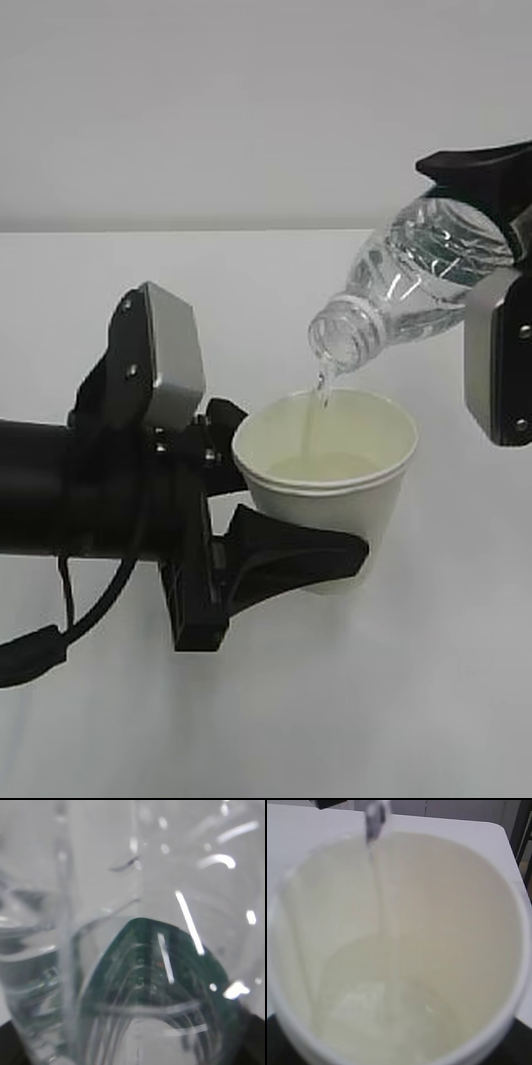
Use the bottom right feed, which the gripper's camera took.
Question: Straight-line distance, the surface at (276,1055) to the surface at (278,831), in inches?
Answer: 20.3 inches.

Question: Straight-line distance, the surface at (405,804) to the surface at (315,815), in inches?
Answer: 41.9 inches.

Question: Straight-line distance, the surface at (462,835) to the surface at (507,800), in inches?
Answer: 41.9 inches.

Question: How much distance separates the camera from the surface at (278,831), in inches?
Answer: 20.2 inches.

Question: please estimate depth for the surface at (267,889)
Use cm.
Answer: 37.9 centimeters.

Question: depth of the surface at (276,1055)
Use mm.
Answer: 71 millimeters.

